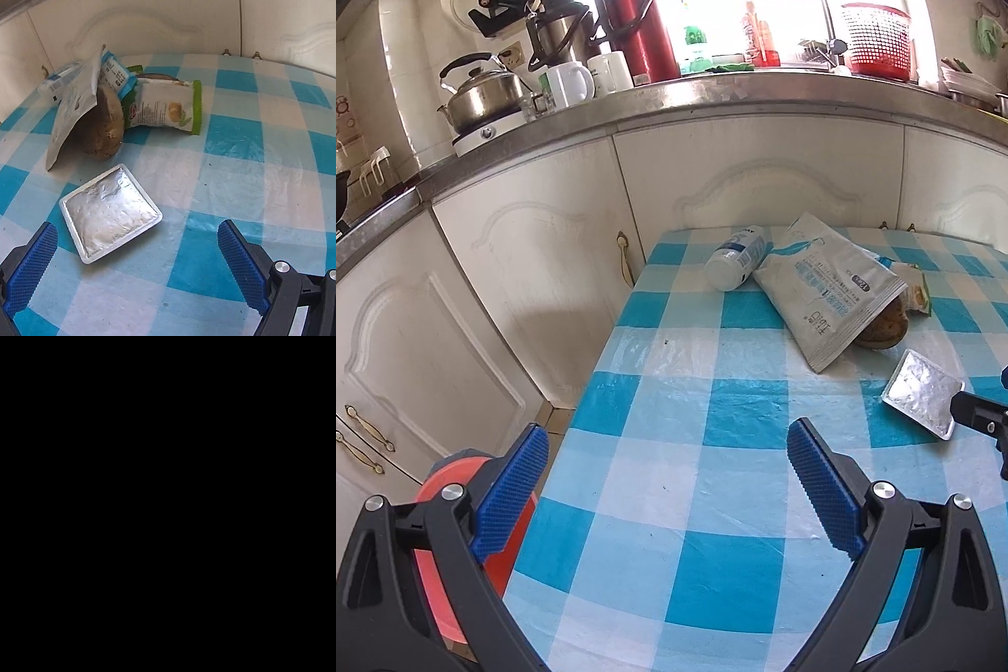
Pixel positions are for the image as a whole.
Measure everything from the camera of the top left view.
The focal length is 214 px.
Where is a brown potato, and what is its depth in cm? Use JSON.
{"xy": [104, 129], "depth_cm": 17.1}
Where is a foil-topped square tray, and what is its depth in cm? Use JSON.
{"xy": [110, 212], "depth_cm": 15.1}
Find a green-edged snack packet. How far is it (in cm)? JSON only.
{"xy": [163, 108], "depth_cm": 19.1}
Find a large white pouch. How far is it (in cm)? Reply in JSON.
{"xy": [72, 110], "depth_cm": 18.1}
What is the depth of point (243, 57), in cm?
29.3
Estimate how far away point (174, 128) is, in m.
0.197
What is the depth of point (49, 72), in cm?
44.8
